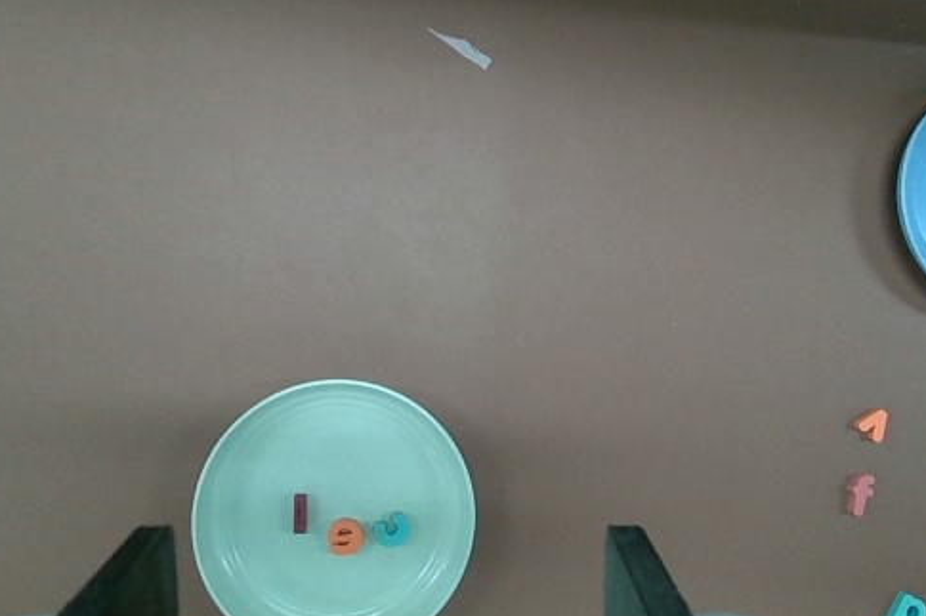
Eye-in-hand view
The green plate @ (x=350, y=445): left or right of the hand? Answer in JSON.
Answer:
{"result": "left"}
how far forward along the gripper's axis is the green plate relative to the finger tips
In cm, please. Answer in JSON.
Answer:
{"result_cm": 37.3}
